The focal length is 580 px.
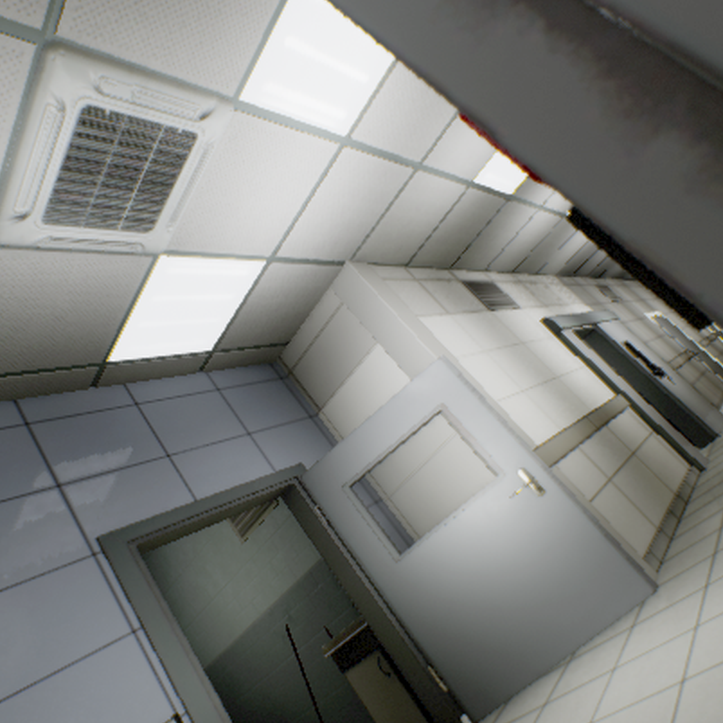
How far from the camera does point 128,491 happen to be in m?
3.58

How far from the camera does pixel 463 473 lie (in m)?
4.65

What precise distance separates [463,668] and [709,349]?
13.0 metres

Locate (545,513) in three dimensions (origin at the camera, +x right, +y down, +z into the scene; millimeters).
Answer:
(1213, 1025, 4009)

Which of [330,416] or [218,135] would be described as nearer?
[218,135]

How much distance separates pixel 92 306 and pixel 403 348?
8.06 ft

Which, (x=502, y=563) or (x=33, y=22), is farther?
(x=502, y=563)

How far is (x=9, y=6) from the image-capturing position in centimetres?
197

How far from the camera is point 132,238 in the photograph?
3.10 m

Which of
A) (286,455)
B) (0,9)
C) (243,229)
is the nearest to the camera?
(0,9)

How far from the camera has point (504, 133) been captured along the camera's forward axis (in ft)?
1.96

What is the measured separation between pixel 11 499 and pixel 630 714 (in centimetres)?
324

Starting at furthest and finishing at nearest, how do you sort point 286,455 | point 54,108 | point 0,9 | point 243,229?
point 286,455
point 243,229
point 54,108
point 0,9

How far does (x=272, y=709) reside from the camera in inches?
240

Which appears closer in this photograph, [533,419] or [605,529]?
[605,529]

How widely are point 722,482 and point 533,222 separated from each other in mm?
3540

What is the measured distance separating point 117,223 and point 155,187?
28cm

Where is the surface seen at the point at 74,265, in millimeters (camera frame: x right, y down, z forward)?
(-1597, -531, 3043)

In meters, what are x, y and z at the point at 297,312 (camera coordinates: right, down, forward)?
(-0.60, -0.44, 5.14)

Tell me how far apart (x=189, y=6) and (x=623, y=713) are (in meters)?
3.60

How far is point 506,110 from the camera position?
594 millimetres

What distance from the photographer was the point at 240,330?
4721 millimetres

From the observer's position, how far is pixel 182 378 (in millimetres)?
4645
